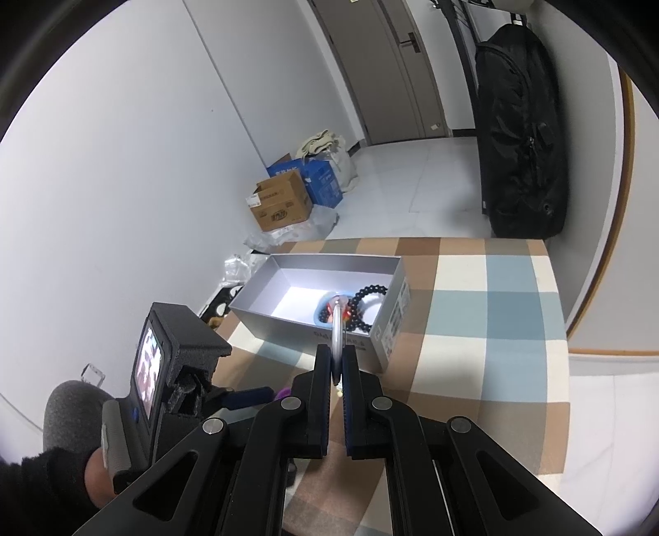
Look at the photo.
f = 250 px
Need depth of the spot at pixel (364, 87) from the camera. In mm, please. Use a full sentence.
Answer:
The distance from the camera to the spot at pixel (364, 87) is 1852 millimetres.
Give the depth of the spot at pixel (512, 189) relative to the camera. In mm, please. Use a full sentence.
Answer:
In camera coordinates, the spot at pixel (512, 189) has a depth of 354 millimetres.
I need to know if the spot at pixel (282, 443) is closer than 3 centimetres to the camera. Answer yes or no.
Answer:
no
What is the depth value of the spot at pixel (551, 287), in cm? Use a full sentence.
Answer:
Relative to the camera, the spot at pixel (551, 287) sits at a depth of 20.6 centimetres.
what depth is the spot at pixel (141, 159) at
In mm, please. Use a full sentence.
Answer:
The depth of the spot at pixel (141, 159) is 698 millimetres.
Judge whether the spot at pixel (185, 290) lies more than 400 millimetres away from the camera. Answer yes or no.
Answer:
yes
